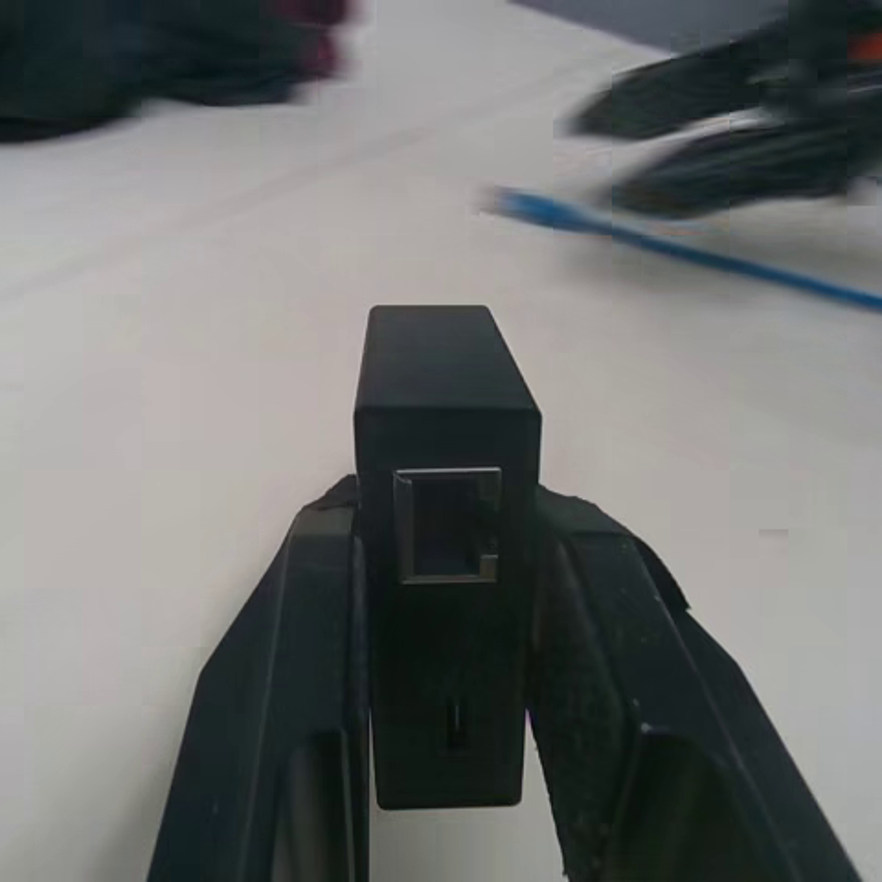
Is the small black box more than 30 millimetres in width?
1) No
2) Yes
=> 1
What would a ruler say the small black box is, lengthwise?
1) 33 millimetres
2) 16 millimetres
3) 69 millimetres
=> 3
